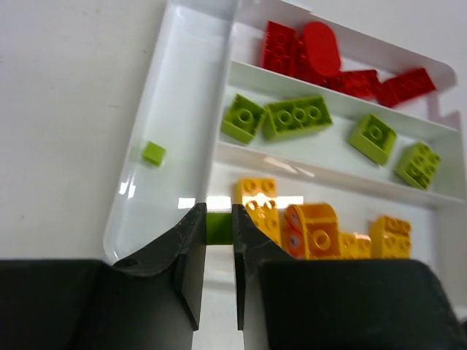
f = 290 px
<question>In the image, to move the lime green brick at <373, 138> to the smooth white tray at <205, 56>, is the direction down or up?</question>
<answer>Up.</answer>
<question>Direction check: does moving the lime green brick at <373, 138> to the smooth white tray at <205, 56> mean going left or right in the image?</question>
<answer>Left.</answer>
<question>Is the lime green brick at <373, 138> thinner than 6 cm in width? Return a boolean.</question>
<answer>True</answer>
